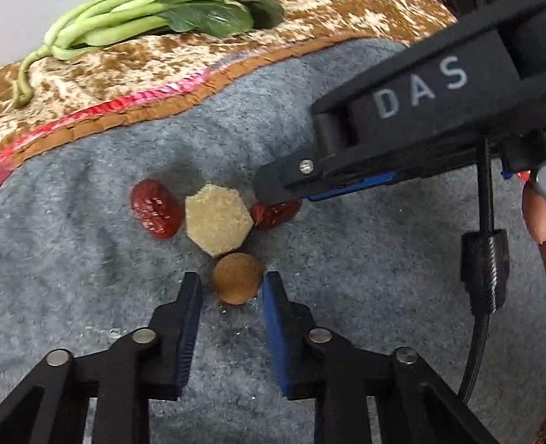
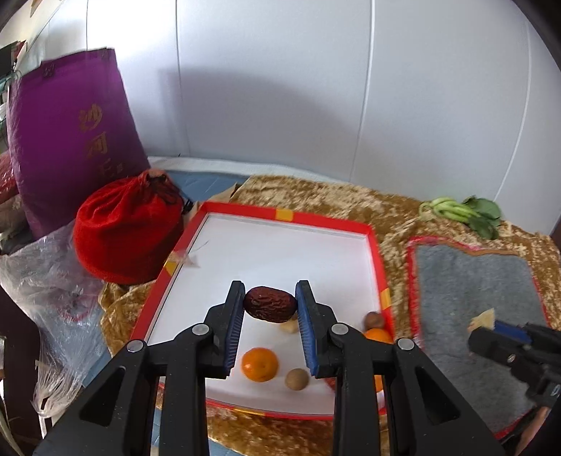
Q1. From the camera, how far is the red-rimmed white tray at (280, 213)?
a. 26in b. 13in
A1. b

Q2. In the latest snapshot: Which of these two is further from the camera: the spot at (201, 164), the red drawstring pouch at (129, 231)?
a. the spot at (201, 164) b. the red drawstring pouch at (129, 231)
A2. a

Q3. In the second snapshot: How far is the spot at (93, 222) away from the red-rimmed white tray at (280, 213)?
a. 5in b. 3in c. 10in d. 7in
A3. c

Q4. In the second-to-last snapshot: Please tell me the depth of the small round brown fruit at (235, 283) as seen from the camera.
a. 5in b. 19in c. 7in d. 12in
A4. a

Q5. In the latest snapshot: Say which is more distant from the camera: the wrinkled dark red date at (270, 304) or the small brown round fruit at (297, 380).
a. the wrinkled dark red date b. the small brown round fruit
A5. b

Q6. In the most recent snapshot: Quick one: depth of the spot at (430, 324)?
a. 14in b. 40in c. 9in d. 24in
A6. c

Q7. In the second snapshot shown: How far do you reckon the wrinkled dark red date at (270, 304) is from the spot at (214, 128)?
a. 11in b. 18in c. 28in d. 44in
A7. b

